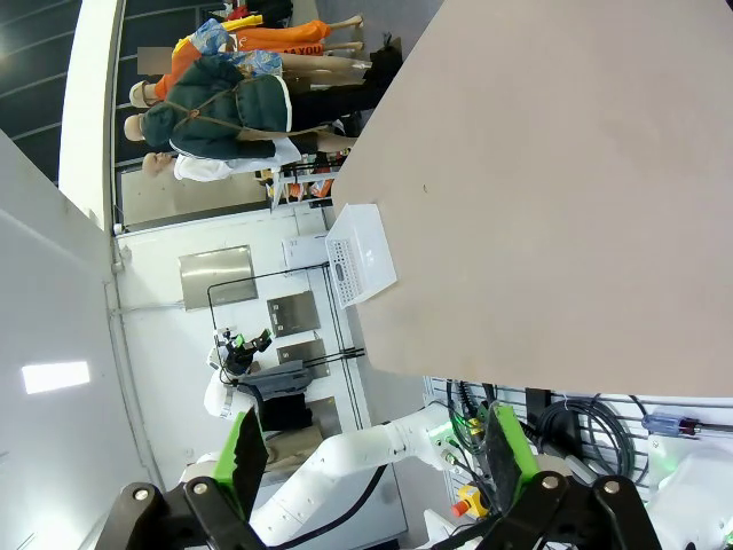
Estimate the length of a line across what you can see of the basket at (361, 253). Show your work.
Physical span ≈ 24.3 cm
Opposite edges: (346, 206), (370, 297)
Span in pixels = √((370 − 346)² + (297 − 206)²) = 94 px
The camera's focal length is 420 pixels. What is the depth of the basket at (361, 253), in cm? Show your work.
Depth = focal length × physical span ÷ span in pixels = 420 × 24.3 ÷ 94 = 108.6 cm
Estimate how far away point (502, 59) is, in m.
0.469
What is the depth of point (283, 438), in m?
3.892
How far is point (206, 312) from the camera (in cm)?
403.1
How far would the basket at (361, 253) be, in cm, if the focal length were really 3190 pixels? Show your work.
Depth = focal length × physical span ÷ span in pixels = 3190 × 24.3 ÷ 94 = 824.6 cm
